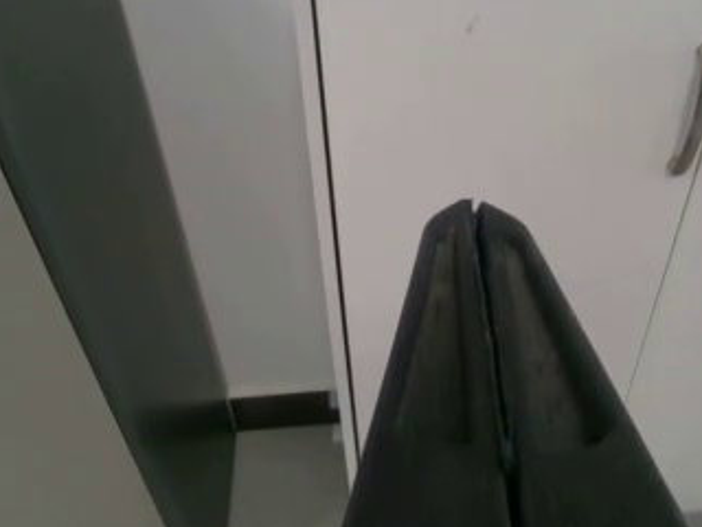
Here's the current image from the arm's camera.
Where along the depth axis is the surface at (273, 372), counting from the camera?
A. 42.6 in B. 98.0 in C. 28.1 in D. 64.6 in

A. 42.6 in

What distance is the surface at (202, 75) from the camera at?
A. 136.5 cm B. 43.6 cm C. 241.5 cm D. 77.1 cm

D. 77.1 cm

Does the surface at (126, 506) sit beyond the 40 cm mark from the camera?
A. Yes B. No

A. Yes

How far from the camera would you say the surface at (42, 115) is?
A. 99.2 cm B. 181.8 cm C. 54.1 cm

C. 54.1 cm

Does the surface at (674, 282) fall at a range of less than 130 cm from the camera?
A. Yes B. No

A. Yes

